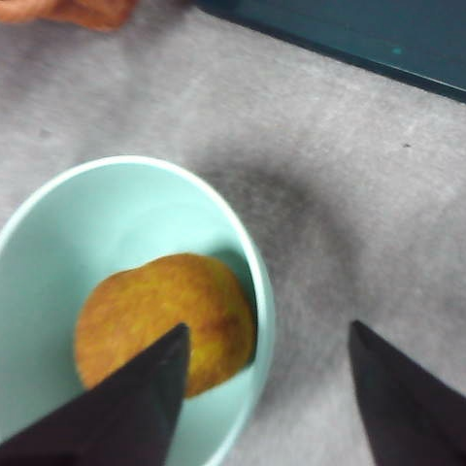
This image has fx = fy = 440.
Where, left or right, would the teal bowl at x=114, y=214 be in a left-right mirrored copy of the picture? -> right
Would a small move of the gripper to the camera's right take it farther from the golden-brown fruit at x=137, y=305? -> yes
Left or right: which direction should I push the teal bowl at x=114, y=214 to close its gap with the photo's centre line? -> right
